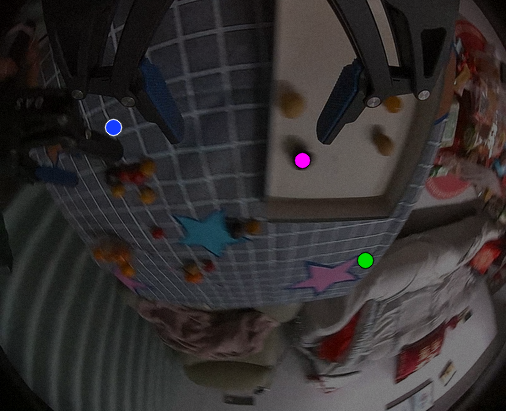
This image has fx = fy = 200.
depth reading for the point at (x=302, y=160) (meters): 0.206
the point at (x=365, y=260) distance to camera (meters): 0.400
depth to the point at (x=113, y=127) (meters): 0.194
